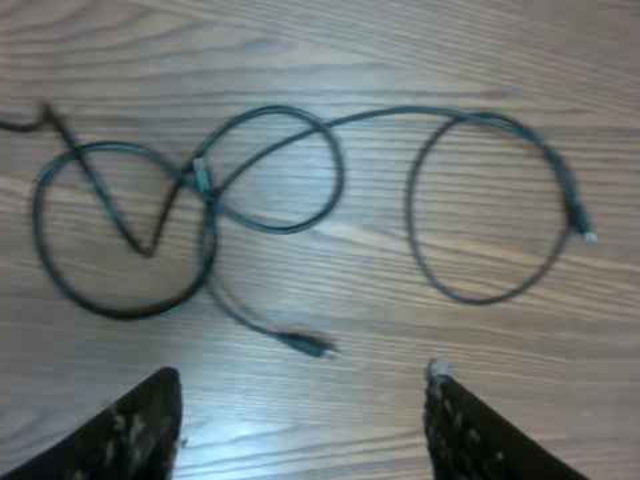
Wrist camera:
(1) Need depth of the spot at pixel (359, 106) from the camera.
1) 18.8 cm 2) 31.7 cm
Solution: 2)
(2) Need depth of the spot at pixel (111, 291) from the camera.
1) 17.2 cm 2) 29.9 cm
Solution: 2)
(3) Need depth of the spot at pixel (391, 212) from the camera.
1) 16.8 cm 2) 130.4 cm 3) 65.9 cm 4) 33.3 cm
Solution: 4)
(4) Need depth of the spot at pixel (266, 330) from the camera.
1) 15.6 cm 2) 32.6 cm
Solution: 2)
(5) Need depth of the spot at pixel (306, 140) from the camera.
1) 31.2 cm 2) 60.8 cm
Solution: 1)
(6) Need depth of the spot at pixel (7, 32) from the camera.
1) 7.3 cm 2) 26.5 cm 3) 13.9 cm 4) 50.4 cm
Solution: 2)
